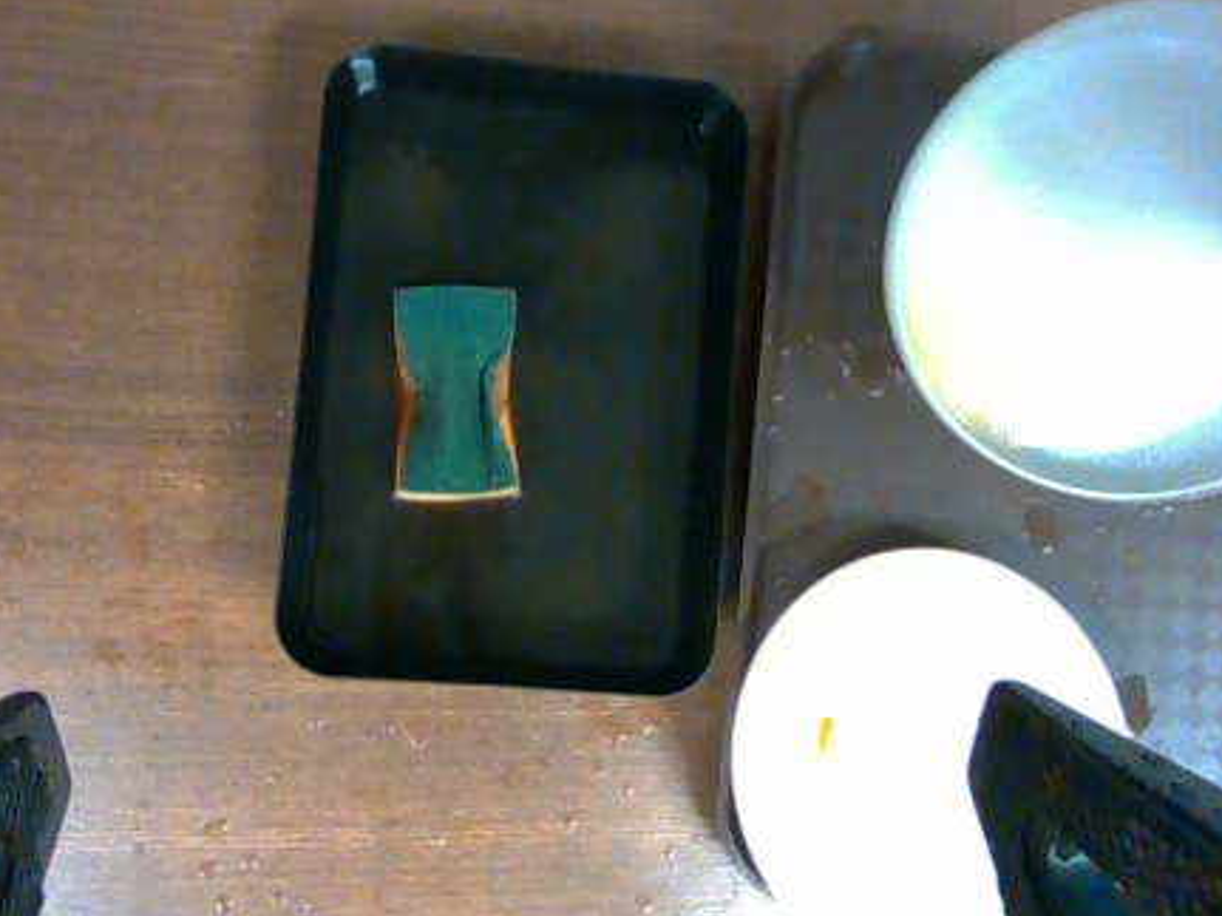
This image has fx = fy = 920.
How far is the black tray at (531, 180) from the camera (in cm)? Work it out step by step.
Physical span ≈ 28.1 cm
Opposite edges: (497, 680), (555, 68)
Span in the image = √((555 − 497)² + (680 − 68)²) = 615 px
Depth = focal length × physical span ÷ span in the image = 920 × 28.1 ÷ 615 = 42.0 cm
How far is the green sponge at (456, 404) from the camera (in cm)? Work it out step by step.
Physical span ≈ 9.3 cm
Opposite edges: (456, 287), (456, 500)
Span in the image = 500 − 287 = 213 px
Depth = focal length × physical span ÷ span in the image = 920 × 9.3 ÷ 213 = 40.2 cm
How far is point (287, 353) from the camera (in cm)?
42.7
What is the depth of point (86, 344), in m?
0.419
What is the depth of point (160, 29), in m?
0.433
